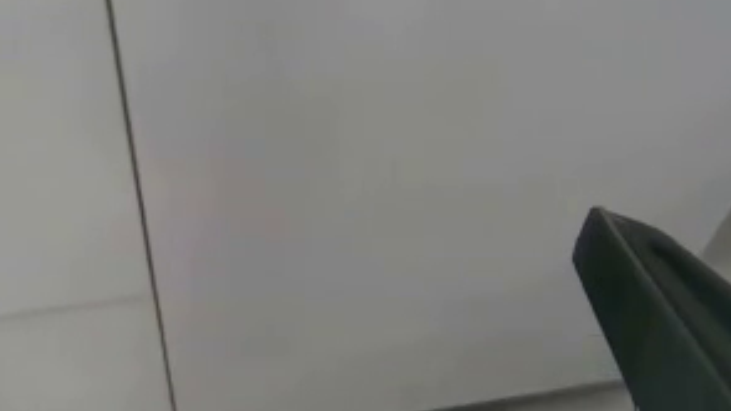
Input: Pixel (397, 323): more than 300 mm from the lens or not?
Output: yes
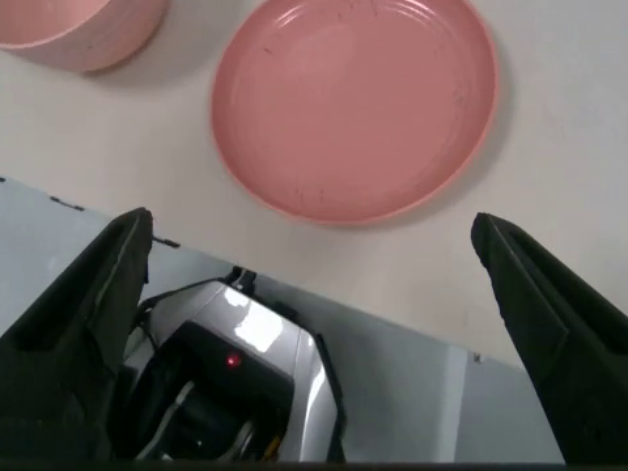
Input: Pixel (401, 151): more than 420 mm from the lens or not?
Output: no
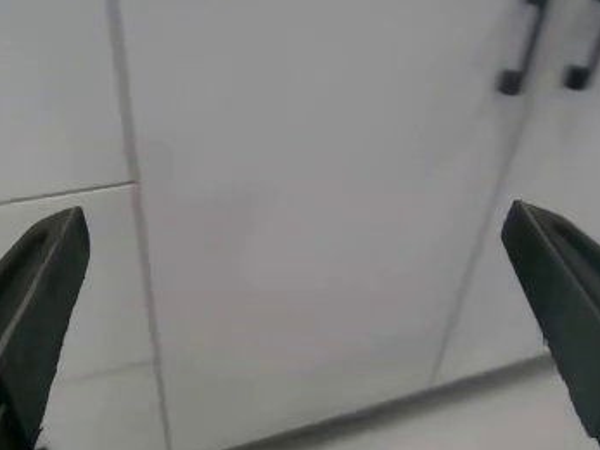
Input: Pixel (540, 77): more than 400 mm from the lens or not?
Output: yes
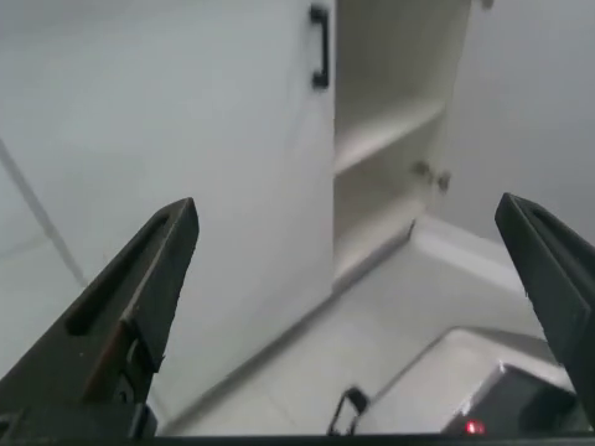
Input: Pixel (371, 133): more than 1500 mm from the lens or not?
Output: no
